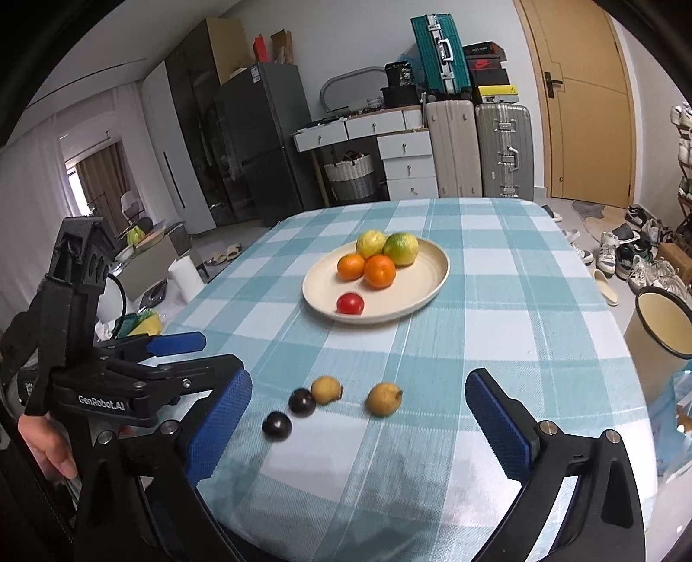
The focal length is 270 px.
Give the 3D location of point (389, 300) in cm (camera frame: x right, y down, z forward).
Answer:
(4.1, 0.3, 35.9)

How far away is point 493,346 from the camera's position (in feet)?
0.854

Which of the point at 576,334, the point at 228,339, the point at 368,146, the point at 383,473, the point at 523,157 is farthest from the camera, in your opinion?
the point at 368,146

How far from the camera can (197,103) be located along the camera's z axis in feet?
6.153

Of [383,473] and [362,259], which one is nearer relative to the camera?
[383,473]

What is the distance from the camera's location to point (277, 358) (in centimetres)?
32.1

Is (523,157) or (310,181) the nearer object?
(523,157)

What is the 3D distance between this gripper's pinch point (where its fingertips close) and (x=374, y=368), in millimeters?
154

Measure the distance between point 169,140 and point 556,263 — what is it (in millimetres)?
3812

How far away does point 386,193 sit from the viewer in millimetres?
2014

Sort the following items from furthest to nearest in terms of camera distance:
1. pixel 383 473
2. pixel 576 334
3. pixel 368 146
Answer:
pixel 368 146 > pixel 576 334 > pixel 383 473

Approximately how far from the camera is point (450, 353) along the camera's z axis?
0.880ft

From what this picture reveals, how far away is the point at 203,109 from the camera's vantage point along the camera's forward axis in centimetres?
192.6

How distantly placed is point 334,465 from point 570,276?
412 mm

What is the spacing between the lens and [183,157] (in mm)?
2376

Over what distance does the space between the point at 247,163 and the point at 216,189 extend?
2.456ft

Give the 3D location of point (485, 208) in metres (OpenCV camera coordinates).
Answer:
(0.309, -0.220, 0.565)

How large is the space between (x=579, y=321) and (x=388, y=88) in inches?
75.56

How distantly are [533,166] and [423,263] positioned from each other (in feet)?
5.320

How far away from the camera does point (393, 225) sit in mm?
576

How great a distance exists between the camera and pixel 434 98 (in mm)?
1361

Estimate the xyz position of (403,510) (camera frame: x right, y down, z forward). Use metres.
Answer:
(0.035, 0.165, 0.156)

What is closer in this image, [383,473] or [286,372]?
[383,473]

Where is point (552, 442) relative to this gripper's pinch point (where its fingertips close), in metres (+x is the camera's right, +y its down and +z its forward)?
(0.058, 0.007, -0.074)

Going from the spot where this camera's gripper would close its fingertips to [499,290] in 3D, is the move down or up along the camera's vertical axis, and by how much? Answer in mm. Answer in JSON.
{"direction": "up", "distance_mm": 47}

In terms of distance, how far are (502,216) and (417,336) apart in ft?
1.322

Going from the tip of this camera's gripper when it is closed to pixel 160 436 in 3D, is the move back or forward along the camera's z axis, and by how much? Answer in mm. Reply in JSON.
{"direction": "back", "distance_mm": 72}
